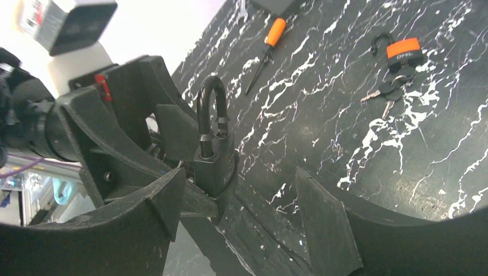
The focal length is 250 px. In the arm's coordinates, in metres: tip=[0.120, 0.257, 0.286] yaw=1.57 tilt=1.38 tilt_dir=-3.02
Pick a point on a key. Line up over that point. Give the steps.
Key: pixel (384, 92)
Where the gripper would land: (339, 224)
Offset right in the picture ≈ 0.104 m
Offset up in the picture ≈ 0.185 m
Picture right, in the arm's axes = (cos(yaw), sin(yaw)) = (cos(1.57), sin(1.57)) = (0.001, 1.000)
Picture up, in the arm's axes = (-sin(yaw), cos(yaw)) = (-1.000, 0.001)
Move = offset right × picture right + offset up × picture up = 0.104 × (0.001, 1.000) + 0.185 × (-1.000, 0.001) = (-0.185, 0.104) m
Goal = tip + move = (0.120, 0.257) + (-0.185, 0.104) = (-0.065, 0.361) m
Distance to move = √((-0.185)² + 0.104²) = 0.212 m
Lined up to begin with (within 0.02 m)? 0.212 ≥ 0.02, so no
